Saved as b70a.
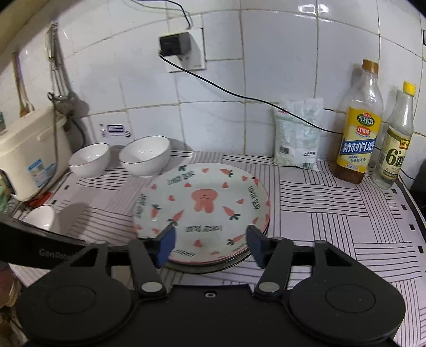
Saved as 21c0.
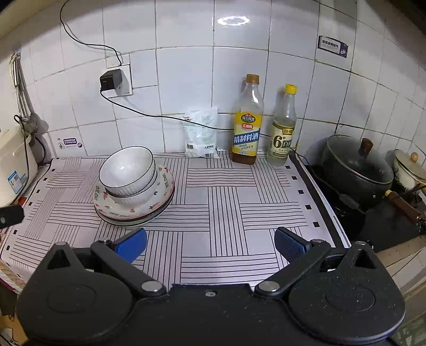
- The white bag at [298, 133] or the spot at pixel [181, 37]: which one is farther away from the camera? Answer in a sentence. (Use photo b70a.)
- From the camera's viewpoint, the farther of the white bag at [298, 133] and the spot at pixel [181, 37] is the white bag at [298, 133].
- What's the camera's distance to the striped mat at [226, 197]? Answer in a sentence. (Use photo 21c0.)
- The striped mat at [226, 197] has a depth from the camera of 48.2 centimeters.
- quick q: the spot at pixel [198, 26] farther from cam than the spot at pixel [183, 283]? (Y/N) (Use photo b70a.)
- Y
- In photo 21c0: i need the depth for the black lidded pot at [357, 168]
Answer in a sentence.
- The black lidded pot at [357, 168] has a depth from the camera of 42.8 centimeters.
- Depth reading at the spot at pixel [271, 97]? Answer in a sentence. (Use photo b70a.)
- The distance from the camera to the spot at pixel [271, 97] is 37.2 centimeters.
